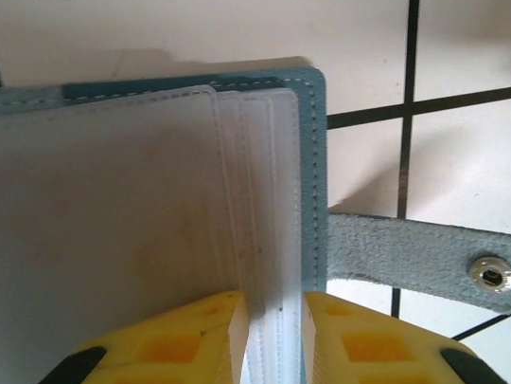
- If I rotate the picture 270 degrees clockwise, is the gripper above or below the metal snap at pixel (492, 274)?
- below
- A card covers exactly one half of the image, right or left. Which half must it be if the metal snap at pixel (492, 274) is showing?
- left
